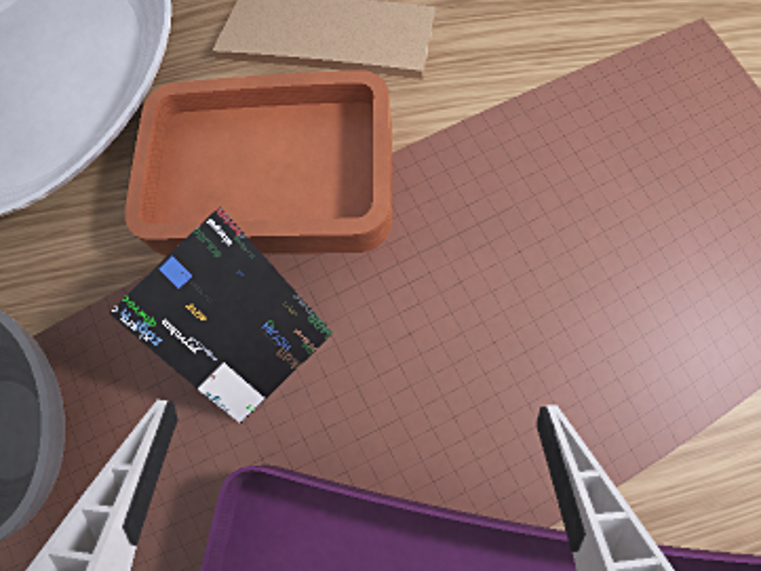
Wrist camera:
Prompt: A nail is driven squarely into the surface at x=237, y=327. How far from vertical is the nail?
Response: Roughly 52 deg.

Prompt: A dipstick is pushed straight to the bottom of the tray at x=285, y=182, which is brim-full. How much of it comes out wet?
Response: Roughly 1.9 centimetres.

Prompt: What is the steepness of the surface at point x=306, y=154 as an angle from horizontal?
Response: Roughly 0 deg.

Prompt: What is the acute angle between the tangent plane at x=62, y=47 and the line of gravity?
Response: Roughly 90 deg.

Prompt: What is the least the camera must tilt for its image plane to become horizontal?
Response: Roughly 16 deg.

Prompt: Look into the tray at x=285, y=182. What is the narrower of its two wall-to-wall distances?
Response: Roughly 7.5 centimetres.

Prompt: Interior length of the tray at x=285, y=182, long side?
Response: Roughly 11.7 centimetres.

